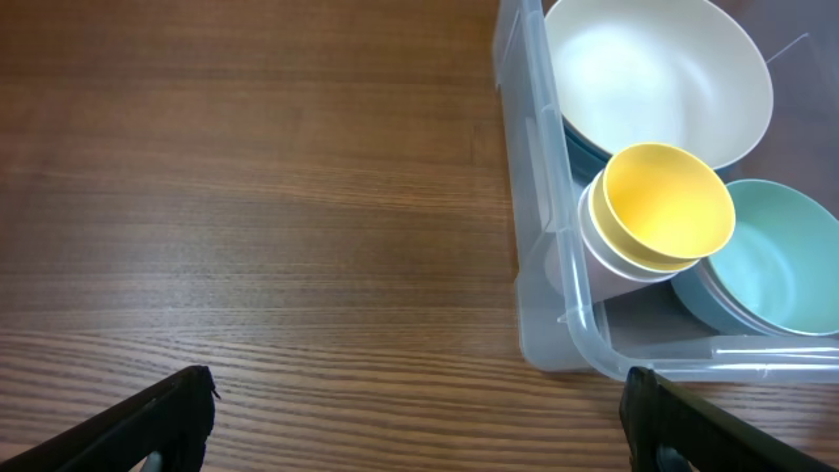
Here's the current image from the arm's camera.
the container located at 636,329 from gripper fingertips (centimetres): 30.2
the light blue bowl located at 764,290 from gripper fingertips (centimetres): 37.2
